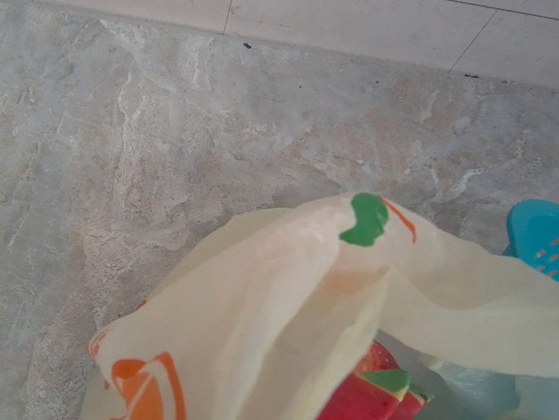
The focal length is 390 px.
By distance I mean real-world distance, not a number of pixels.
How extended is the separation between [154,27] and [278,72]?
162 millimetres

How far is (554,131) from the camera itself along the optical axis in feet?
1.92

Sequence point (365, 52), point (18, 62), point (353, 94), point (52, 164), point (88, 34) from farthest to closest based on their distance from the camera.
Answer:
point (365, 52) → point (353, 94) → point (88, 34) → point (18, 62) → point (52, 164)

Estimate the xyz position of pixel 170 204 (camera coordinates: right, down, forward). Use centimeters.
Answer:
(-10.0, -0.4, 34.4)

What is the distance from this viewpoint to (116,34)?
1.424ft

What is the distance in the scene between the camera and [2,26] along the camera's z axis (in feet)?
1.26

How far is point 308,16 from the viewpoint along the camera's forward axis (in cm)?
53.3

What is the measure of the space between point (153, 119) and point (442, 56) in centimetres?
41.6

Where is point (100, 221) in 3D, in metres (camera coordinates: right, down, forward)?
(-0.154, 0.010, 0.311)

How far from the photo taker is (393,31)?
57.2 cm

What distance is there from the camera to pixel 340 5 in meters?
0.53

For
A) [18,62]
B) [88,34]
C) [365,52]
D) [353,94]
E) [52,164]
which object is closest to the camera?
[52,164]

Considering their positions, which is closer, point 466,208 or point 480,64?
point 466,208

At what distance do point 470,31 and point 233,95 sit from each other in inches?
13.20

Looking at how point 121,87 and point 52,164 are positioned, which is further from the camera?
point 121,87

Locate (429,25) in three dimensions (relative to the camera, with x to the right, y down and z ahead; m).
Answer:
(0.180, -0.221, 0.576)

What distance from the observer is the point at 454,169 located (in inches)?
19.34

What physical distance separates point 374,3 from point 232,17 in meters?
0.17

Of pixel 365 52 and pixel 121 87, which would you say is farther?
pixel 365 52

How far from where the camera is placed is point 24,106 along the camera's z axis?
1.117 ft

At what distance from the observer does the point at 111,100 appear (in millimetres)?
382

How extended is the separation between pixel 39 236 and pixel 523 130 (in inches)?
22.15

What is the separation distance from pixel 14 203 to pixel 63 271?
7.6 cm
